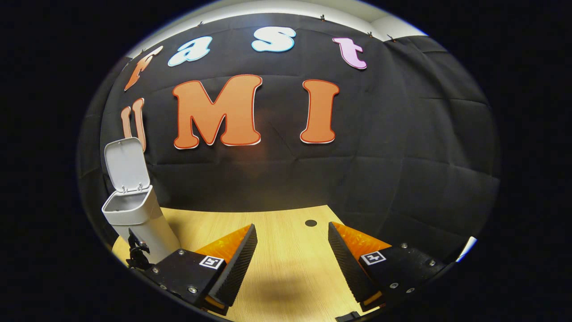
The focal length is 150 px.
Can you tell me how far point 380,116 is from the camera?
1.911 ft

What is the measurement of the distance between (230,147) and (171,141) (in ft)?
0.908

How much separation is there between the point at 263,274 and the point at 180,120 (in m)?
0.701

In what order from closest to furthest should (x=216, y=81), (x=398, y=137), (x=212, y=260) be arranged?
(x=212, y=260) → (x=216, y=81) → (x=398, y=137)

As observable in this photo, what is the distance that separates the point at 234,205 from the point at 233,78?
643 mm

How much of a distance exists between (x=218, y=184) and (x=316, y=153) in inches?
18.23

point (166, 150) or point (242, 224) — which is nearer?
point (166, 150)

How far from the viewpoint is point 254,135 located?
0.540m

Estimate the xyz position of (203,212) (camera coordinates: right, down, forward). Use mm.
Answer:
(-450, 289, 658)

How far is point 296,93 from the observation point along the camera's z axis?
0.506 m

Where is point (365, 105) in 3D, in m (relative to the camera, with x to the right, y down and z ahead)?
(0.384, -0.334, 0.562)

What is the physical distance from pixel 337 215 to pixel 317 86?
2.561 ft

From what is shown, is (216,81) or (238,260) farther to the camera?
(216,81)

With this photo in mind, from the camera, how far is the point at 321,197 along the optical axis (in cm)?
70.7

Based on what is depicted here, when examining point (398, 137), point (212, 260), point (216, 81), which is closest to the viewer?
point (212, 260)

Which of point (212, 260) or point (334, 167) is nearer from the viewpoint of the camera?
point (212, 260)

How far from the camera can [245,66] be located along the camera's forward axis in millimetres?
428

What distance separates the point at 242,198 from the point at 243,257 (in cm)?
57.5

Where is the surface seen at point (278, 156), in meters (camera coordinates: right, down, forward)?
(-0.033, -0.044, 0.591)

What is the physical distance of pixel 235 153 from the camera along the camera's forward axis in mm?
554

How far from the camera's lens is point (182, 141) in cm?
48.0

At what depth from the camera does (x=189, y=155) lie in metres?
0.518

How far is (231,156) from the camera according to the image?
55.6 centimetres
